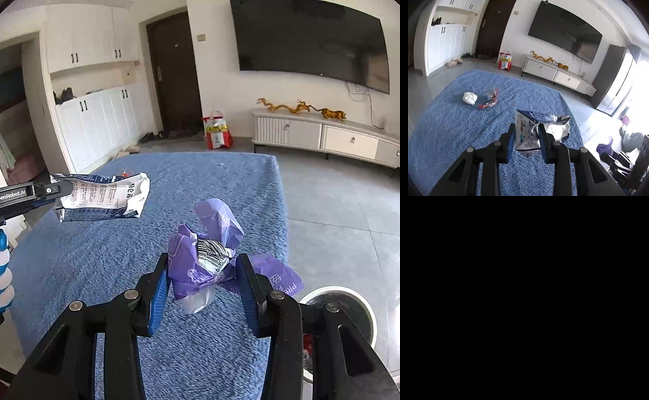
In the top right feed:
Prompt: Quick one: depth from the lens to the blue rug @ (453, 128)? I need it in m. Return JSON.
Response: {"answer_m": 0.189}

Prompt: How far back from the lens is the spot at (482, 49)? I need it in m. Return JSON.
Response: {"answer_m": 2.192}

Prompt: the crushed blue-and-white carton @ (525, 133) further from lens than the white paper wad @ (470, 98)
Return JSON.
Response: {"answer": false}

